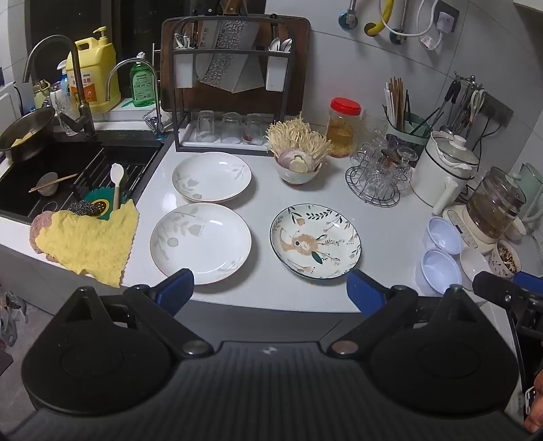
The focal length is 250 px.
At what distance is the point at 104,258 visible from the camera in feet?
1.332

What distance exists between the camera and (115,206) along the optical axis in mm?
584

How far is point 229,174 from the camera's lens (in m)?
0.618

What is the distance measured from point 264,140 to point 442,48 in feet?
2.182

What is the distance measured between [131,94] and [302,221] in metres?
0.824

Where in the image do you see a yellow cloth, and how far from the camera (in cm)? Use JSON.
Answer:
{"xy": [88, 244], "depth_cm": 41.5}

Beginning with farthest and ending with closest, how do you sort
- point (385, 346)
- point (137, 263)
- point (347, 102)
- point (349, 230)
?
point (347, 102), point (349, 230), point (137, 263), point (385, 346)

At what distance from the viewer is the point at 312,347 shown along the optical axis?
60mm

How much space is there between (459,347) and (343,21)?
752mm

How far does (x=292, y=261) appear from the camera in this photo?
1.521ft

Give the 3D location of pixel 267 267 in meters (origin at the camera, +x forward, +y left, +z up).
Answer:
(0.456, 0.007, -0.097)

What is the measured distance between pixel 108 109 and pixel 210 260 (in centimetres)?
73.7

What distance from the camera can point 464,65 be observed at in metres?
0.552

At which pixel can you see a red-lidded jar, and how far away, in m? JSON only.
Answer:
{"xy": [343, 127], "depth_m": 0.694}

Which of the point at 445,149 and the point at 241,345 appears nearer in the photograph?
the point at 241,345

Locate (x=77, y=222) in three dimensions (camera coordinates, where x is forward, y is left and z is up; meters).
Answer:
(0.443, 0.429, -0.018)

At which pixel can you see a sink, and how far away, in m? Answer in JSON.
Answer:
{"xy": [68, 176], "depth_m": 0.746}

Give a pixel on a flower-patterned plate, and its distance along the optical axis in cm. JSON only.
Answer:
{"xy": [316, 241], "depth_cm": 50.3}

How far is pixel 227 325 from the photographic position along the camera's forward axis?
1.219 ft

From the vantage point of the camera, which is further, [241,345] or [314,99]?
[314,99]

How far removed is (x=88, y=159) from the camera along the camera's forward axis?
716 mm

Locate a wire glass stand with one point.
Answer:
[377,176]
